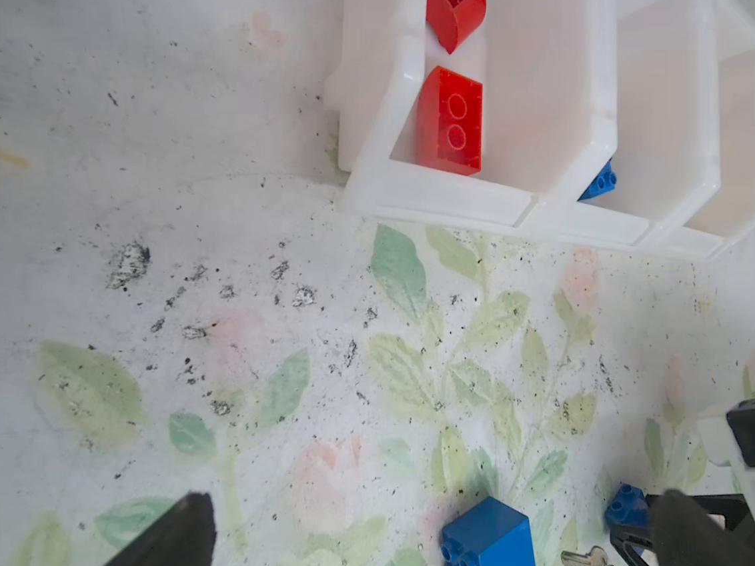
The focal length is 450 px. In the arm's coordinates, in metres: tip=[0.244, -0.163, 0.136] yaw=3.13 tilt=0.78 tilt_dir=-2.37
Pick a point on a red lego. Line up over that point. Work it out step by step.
Red lego: at (458, 0)
Where the gripper would land: (271, 400)
Gap right in the picture ≈ 0.093 m
Gap up in the picture ≈ 0.196 m
Picture right, in the arm's axes = (cos(yaw), sin(yaw)) = (cos(3.13), sin(3.13)) = (-1.000, 0.012)
Picture up, in the arm's axes = (-sin(yaw), cos(yaw)) = (-0.012, -1.000)
Move = gap right * picture right + gap up * picture up = 0.093 * (-1.000, 0.012) + 0.196 * (-0.012, -1.000) = (-0.095, -0.195) m
Target = tip + move = (0.244, -0.163) + (-0.095, -0.195) = (0.149, -0.358) m
Distance to move = sqrt((-0.095)^2 + (-0.195)^2) = 0.217 m
Lined up to begin with (within 0.02 m)? 0.217 >= 0.02, so no
